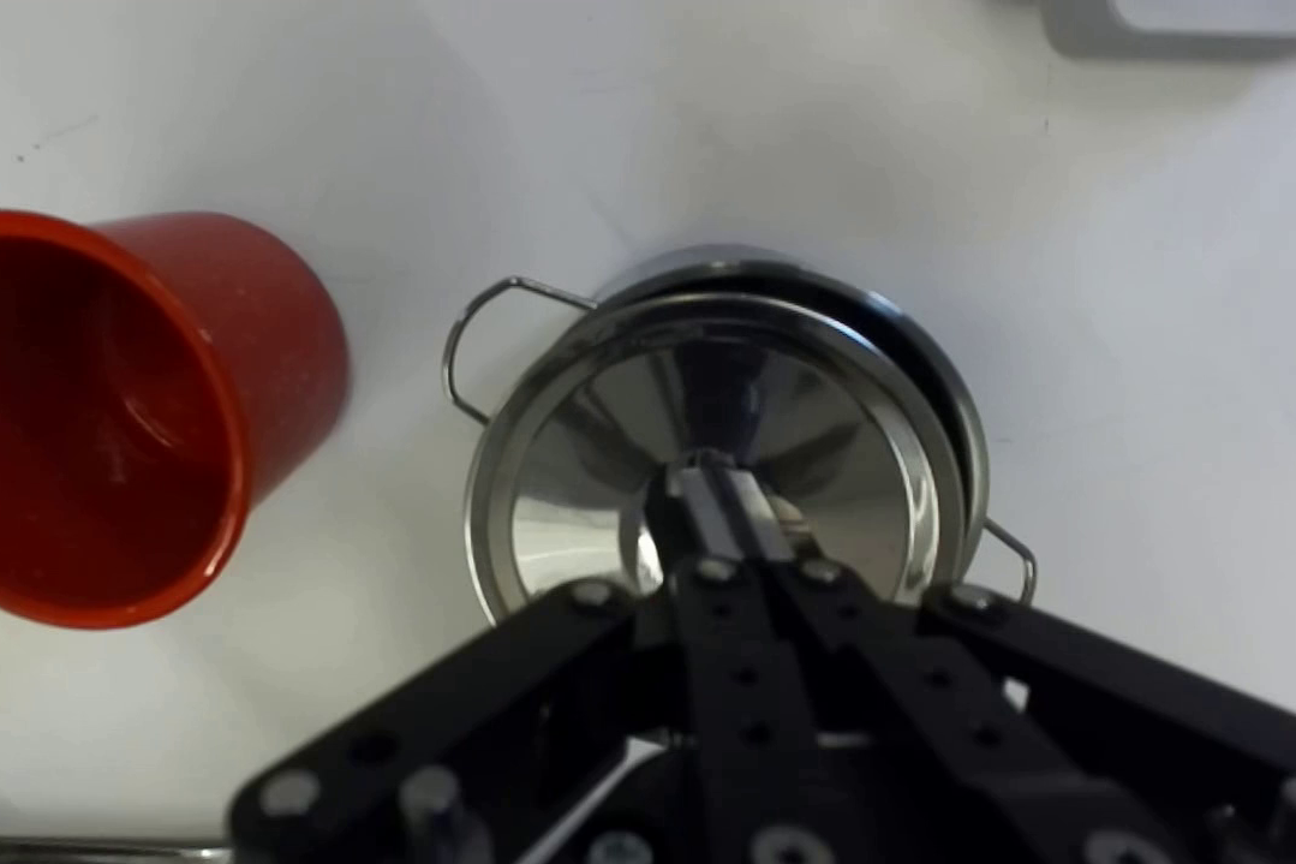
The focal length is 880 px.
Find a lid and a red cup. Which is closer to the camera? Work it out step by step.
Lid: pixel (711, 370), depth ≈ 17.3 cm
Red cup: pixel (97, 370), depth ≈ 26.1 cm
Compare the depths: 17.3 < 26.1
Answer: lid
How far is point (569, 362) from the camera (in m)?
0.175
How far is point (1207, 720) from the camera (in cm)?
9.8
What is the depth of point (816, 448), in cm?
17.7
